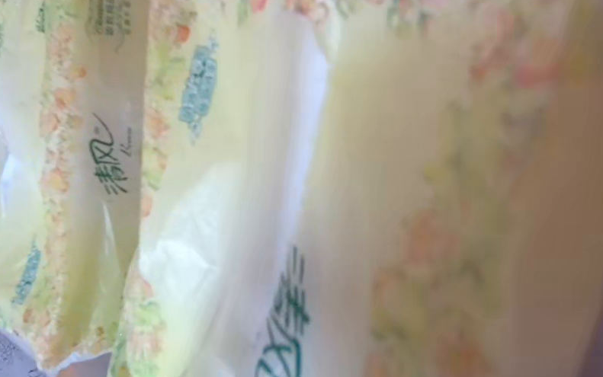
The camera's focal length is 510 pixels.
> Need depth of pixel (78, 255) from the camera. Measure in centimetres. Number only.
14.9
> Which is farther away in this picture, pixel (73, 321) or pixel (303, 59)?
pixel (73, 321)
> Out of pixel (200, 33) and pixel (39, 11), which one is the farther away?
pixel (39, 11)
